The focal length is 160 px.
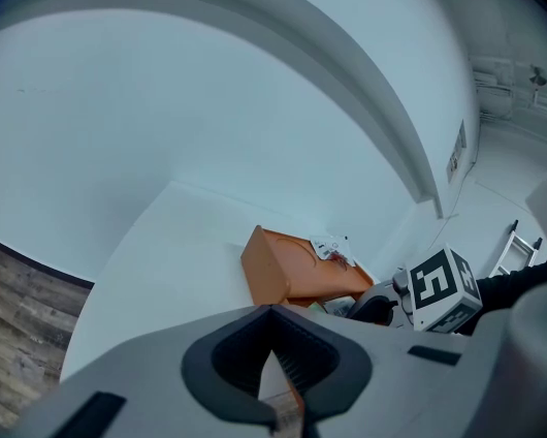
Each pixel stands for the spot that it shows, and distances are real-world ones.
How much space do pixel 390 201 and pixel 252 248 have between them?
46.66 inches

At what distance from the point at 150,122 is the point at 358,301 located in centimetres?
75.2

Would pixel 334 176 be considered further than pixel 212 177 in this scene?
Yes

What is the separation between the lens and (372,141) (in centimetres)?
71.9

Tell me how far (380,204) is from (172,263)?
46.96 inches

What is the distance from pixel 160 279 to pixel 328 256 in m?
0.295

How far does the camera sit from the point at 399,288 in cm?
15.1

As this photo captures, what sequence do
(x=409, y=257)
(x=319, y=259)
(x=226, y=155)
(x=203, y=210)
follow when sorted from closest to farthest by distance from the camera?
(x=319, y=259)
(x=203, y=210)
(x=226, y=155)
(x=409, y=257)

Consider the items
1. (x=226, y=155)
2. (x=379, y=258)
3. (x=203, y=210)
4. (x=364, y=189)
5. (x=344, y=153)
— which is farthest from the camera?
(x=379, y=258)

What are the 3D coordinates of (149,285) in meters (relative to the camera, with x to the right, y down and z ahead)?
(-0.156, 0.082, 0.153)

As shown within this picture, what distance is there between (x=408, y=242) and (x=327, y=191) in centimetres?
153.9

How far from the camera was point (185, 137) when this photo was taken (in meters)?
0.469

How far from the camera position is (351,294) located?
0.249 metres

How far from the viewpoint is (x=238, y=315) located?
0.085 m

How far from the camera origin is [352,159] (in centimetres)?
73.4

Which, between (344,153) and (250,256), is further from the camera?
(344,153)

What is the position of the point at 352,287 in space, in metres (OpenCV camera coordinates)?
(0.143, 0.122, 0.247)

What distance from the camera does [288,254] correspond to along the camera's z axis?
25.3 cm

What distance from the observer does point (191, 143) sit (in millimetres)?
483

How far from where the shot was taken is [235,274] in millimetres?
253

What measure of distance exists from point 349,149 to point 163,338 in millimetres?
876

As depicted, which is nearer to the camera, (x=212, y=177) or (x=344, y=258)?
(x=344, y=258)

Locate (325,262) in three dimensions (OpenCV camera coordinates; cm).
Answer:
(10.3, 8.5, 29.0)
